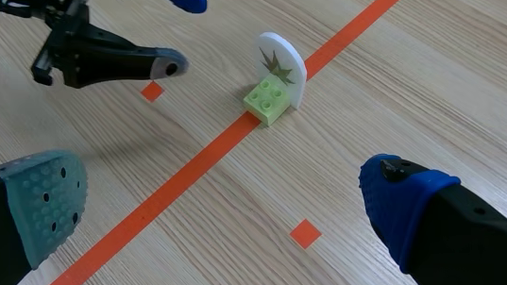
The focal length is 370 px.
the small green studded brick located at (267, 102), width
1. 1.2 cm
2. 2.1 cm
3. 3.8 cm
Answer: 3.
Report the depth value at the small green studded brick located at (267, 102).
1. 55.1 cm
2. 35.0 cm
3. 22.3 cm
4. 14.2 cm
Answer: 2.
